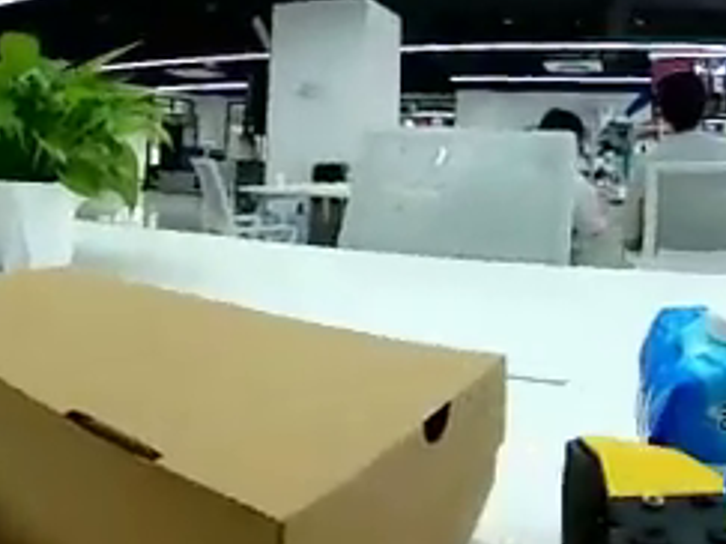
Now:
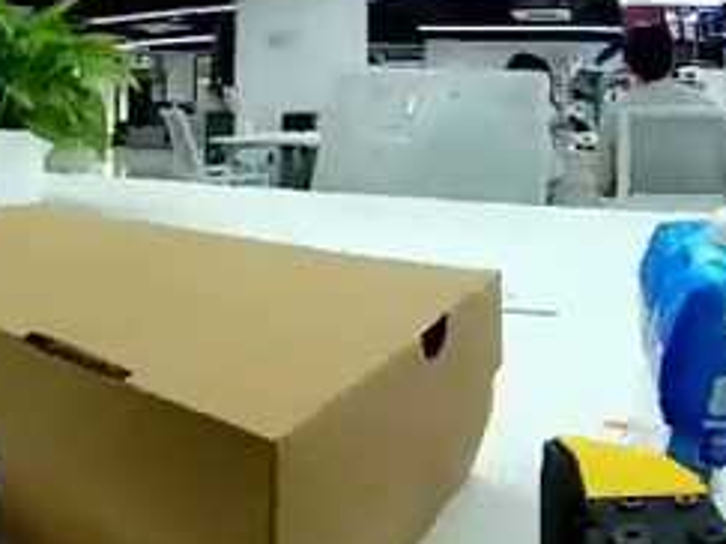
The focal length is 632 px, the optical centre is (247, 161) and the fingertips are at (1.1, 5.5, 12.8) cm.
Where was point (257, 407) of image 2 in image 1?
[268, 486]
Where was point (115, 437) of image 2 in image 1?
[136, 503]
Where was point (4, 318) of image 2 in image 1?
[45, 393]
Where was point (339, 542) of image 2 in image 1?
out of view
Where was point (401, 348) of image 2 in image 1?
[405, 434]
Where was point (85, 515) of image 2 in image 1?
out of view
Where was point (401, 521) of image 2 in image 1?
out of view
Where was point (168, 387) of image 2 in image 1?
[192, 467]
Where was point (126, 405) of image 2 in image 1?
[152, 478]
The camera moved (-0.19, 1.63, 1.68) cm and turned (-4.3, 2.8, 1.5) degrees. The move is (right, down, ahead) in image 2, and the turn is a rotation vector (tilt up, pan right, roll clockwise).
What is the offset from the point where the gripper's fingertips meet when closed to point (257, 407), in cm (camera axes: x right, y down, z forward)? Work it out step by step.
Match in image 1: (268, 486)
Lens distortion: too large to triangulate
Depth ≈ 12.3 cm
Right of the camera ≈ 0.2 cm
Down from the camera ≈ 5.1 cm
From the fingertips = (right, down, depth) − fingertips = (0.2, 5.1, 12.3) − (1.1, 5.5, 12.8) = (-0.9, -0.4, -0.5) cm
Would closing now pinch that exact spot? yes
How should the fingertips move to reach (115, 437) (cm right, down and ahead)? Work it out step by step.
Match in image 1: (136, 503)
Lens distortion: too large to triangulate
Depth ≈ 14.0 cm
Right of the camera ≈ -3.2 cm
Down from the camera ≈ 6.7 cm
From the fingertips = (right, down, depth) − fingertips = (-3.2, 6.7, 14.0) − (1.1, 5.5, 12.8) = (-4.3, 1.2, 1.2) cm
Would closing now pinch that exact spot? maybe
